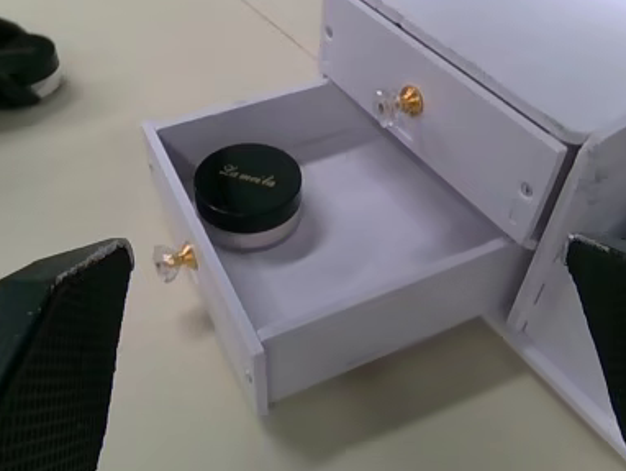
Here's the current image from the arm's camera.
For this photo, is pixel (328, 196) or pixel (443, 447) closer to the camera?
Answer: Pixel (443, 447).
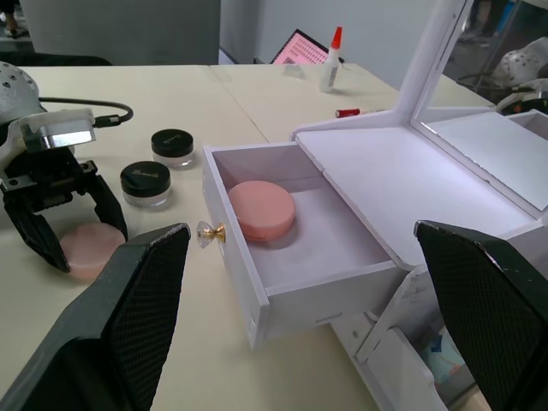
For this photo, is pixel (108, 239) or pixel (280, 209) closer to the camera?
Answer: Pixel (280, 209).
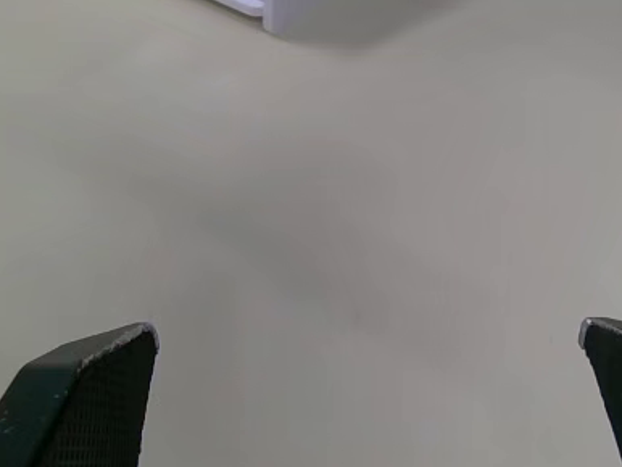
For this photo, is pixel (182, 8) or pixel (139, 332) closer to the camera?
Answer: Pixel (139, 332).
